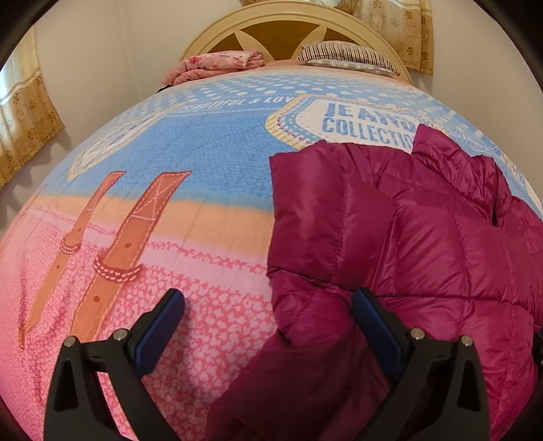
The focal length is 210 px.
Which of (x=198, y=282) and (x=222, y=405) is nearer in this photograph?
(x=222, y=405)

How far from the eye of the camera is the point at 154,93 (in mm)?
1410

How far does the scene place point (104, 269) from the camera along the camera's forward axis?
0.14 metres

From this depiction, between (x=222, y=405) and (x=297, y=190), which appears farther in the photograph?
(x=297, y=190)

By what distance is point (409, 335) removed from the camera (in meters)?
0.06

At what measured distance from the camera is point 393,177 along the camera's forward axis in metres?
0.14

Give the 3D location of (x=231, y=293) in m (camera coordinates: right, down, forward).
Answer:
(-0.020, 0.036, 0.120)

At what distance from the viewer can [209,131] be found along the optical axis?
0.930 ft

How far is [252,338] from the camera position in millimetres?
102

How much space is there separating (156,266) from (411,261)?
17.0cm

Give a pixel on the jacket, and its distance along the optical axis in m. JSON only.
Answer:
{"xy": [424, 257], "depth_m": 0.098}

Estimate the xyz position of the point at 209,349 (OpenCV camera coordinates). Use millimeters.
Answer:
(-31, 64, 99)

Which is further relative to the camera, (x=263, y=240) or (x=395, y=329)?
(x=263, y=240)

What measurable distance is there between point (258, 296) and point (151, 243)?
9.9cm

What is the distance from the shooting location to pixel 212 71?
0.83m

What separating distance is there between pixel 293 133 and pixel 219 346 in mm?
255

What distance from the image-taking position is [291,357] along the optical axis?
0.276 ft

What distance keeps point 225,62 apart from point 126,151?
2.930 feet
